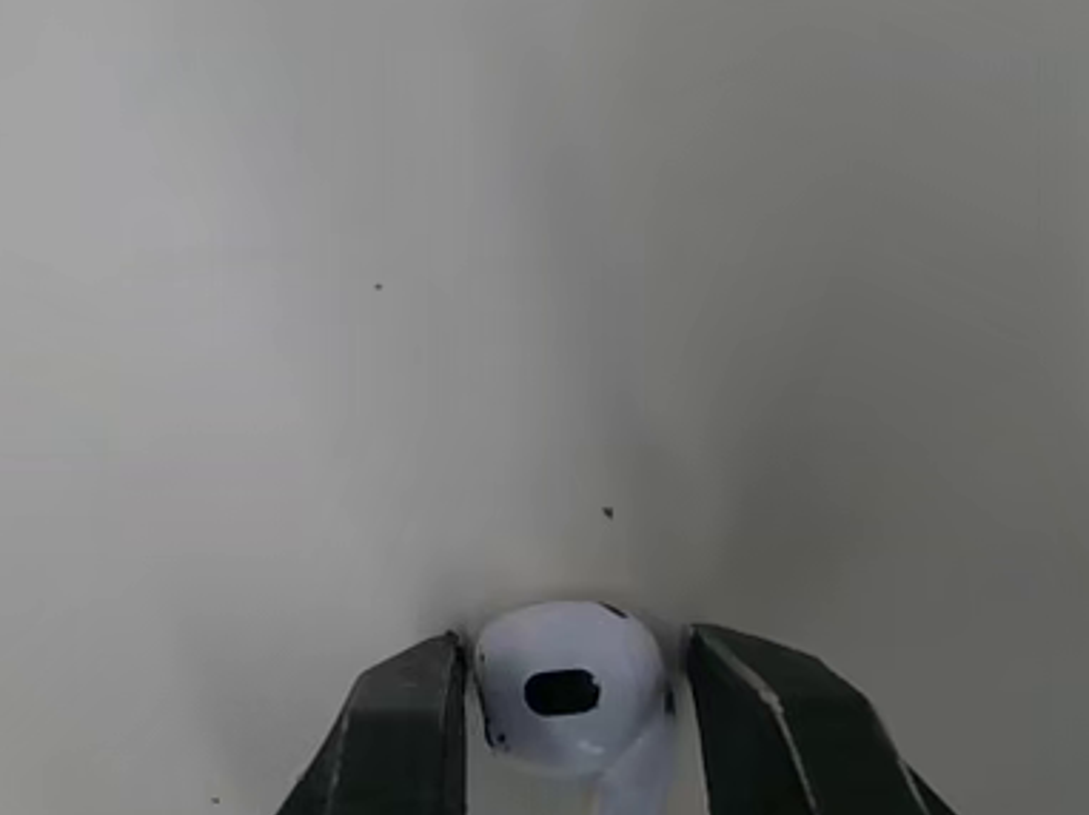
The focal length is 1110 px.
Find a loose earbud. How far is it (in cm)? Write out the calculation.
Pixel: (571, 702)
Opposite edges: (518, 763), (671, 731)
Apparent span = √((671 - 518)² + (763 - 731)²) = 156 px
Real span ≈ 1.5 cm
Distance = focal length · real span / apparent span = 1110 · 1.5 / 156 = 10.7 cm
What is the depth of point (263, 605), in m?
0.104
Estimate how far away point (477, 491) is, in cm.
9.8
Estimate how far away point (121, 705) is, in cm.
11.0
